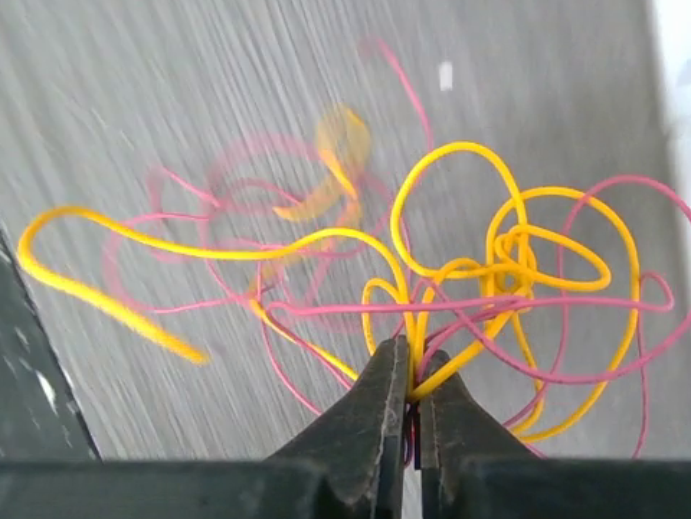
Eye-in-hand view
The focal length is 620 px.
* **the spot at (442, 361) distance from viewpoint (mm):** 128
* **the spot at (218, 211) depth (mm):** 255
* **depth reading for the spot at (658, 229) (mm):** 222
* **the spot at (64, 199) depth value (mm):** 267
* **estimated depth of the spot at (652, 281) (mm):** 225
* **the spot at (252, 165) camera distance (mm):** 250
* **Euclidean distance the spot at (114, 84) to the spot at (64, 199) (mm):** 51
